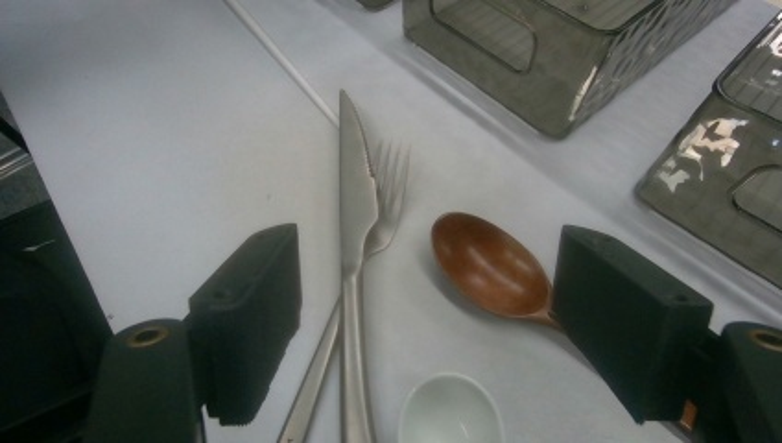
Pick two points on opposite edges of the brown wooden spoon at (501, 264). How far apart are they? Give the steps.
Real span ≈ 3.8 cm
Edge pixels: (473, 303), (518, 243)
Span in pixels = √((518 - 473)² + (303 - 243)²) = 75 px
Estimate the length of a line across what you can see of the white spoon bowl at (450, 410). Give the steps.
Real span ≈ 3.7 cm
Edge pixels: (402, 407), (495, 407)
Span in pixels = 495 - 402 = 93 px
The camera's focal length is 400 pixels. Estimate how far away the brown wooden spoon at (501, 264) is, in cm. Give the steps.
Depth = focal length × real span / span in pixels = 400 × 3.8 / 75 = 20.3 cm
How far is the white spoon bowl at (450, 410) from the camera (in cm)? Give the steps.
Depth = focal length × real span / span in pixels = 400 × 3.7 / 93 = 15.9 cm
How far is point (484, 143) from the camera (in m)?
0.254
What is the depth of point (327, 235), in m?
0.224
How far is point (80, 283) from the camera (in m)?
0.223
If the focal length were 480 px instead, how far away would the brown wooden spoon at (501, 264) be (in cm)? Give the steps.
Depth = focal length × real span / span in pixels = 480 × 3.8 / 75 = 24.3 cm
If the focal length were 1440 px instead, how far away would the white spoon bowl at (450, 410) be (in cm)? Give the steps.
Depth = focal length × real span / span in pixels = 1440 × 3.7 / 93 = 57.3 cm
